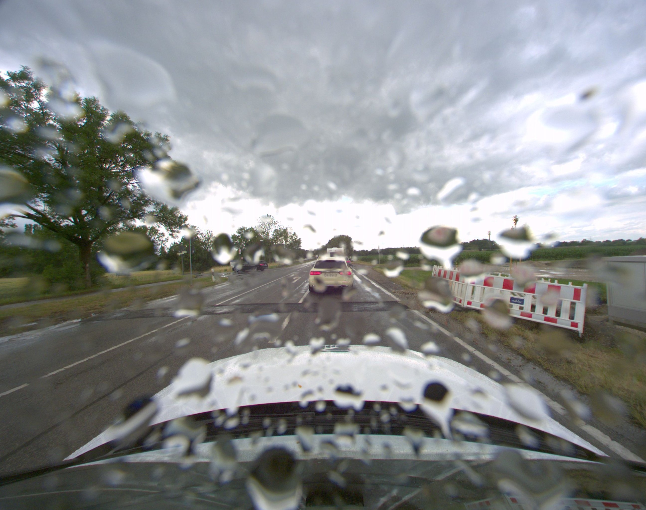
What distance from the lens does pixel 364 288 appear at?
1091 cm

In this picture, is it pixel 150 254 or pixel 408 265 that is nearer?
pixel 408 265

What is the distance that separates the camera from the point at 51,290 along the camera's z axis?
14.4 metres

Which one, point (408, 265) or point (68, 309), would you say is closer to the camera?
point (68, 309)

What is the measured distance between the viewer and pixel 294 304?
7.67 metres

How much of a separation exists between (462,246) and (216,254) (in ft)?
195

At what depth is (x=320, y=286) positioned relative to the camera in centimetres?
920

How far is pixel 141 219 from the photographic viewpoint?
20.9 meters

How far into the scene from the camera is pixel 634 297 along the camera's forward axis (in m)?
7.19

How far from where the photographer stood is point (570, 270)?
804 inches

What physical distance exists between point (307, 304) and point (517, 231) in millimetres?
12353

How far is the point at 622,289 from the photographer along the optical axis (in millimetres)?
7527

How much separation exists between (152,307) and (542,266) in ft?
109

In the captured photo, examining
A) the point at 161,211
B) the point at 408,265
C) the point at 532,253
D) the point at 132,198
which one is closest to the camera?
the point at 132,198

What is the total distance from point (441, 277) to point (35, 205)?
2291 cm

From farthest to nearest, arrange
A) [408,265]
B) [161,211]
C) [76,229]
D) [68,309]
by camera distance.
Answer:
[408,265], [161,211], [76,229], [68,309]

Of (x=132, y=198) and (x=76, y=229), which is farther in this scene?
(x=132, y=198)

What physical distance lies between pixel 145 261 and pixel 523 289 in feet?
240

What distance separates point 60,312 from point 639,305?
18773 mm

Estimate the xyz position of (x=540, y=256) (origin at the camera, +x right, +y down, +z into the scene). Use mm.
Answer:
(35976, 497, 40766)

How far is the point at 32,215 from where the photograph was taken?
14958mm

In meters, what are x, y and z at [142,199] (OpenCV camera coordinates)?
(-14.82, -4.32, 19.38)

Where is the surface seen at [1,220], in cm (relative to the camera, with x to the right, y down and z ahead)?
(-2248, -227, 1665)
